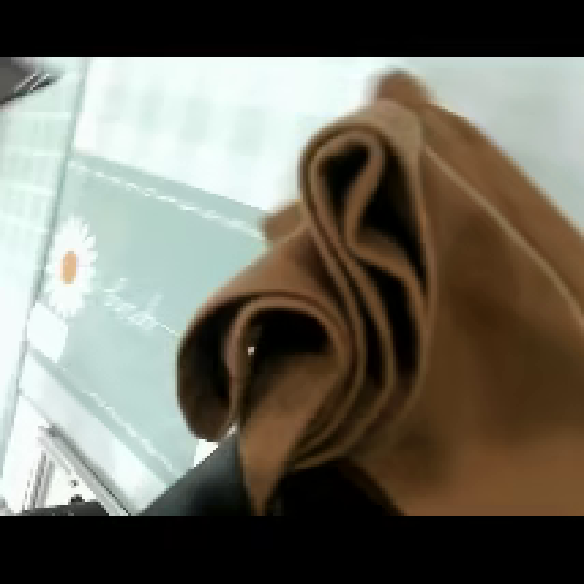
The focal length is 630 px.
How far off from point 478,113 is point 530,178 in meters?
0.055

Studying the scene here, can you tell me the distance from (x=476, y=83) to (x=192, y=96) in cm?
29.2

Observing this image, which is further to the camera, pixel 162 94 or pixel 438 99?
pixel 162 94

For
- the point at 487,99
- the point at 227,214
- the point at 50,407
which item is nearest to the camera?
the point at 487,99

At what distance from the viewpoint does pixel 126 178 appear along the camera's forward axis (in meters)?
0.659

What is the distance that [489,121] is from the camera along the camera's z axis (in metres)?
0.376

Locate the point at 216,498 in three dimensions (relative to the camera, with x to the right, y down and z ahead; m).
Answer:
(-0.016, 0.045, 0.135)

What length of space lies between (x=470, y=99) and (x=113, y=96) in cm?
44.4

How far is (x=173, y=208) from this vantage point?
0.594 meters

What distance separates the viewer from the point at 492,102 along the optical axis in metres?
0.377

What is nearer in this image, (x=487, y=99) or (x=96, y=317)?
(x=487, y=99)

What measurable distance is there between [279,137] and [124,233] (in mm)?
235

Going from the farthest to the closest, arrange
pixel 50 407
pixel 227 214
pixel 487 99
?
pixel 50 407 → pixel 227 214 → pixel 487 99

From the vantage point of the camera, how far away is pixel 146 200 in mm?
629

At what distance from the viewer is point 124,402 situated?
627mm

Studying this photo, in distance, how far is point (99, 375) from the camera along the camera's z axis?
66.6 cm

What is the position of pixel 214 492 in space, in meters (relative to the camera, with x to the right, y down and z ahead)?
(-0.017, 0.045, 0.138)

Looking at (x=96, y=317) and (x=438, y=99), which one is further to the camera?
(x=96, y=317)

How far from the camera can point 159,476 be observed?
0.574m

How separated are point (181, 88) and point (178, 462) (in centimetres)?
35.2

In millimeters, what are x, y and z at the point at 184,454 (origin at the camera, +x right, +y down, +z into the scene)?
(-97, 146, 552)

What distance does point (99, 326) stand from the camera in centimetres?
67.4

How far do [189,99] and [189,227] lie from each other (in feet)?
0.403
